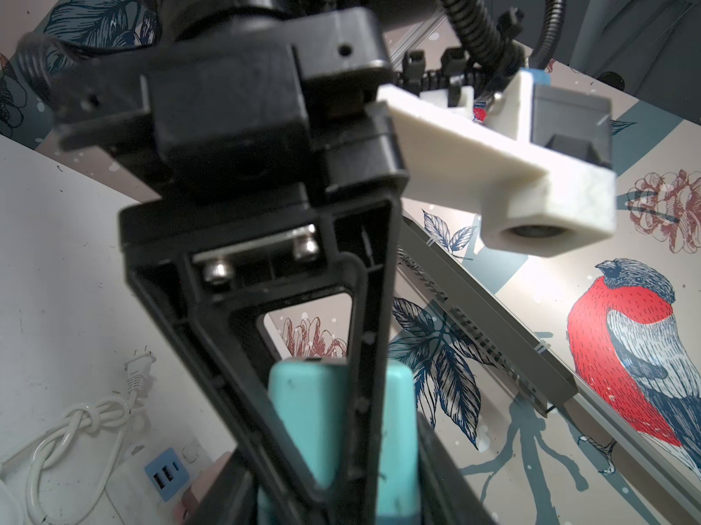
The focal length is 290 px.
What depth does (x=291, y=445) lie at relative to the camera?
72 millimetres

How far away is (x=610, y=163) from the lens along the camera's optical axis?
0.10 meters

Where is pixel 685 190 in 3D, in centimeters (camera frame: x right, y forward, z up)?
(64.2, 58.8, 13.0)

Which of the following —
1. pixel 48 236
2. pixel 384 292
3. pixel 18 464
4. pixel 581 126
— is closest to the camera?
pixel 384 292

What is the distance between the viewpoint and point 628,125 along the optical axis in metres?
0.65

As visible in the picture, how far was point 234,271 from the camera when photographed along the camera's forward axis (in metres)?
0.07

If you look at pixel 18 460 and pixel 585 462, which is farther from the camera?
pixel 585 462

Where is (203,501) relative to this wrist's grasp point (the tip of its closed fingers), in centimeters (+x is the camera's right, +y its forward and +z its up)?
(-2.5, -3.6, 0.4)

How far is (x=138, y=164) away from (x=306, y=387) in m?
0.06

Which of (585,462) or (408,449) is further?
(585,462)

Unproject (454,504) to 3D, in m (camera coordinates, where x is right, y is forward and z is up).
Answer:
(0.020, 0.059, -0.044)

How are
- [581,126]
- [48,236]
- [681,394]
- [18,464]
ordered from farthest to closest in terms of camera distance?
[681,394]
[48,236]
[18,464]
[581,126]

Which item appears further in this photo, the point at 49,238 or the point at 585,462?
the point at 585,462

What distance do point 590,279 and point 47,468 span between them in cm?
81.4

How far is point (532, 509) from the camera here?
1.754ft

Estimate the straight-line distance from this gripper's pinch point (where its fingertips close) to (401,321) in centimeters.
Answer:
62.5

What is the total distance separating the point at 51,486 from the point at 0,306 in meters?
0.17

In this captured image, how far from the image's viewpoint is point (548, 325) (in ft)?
1.97

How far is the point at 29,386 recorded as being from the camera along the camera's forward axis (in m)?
0.25

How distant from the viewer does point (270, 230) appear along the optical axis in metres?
0.06

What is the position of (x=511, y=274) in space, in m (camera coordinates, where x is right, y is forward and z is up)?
(0.344, 0.651, -0.024)

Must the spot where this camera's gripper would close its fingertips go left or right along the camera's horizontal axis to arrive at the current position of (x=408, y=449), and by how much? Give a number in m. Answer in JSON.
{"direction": "right", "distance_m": 0.018}

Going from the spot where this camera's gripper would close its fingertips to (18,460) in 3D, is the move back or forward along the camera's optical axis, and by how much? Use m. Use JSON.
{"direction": "forward", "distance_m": 0.123}

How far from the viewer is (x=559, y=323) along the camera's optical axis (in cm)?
59.7

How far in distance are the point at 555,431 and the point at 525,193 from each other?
0.63 metres

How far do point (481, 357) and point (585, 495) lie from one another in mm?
246

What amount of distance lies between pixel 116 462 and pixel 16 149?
479 mm
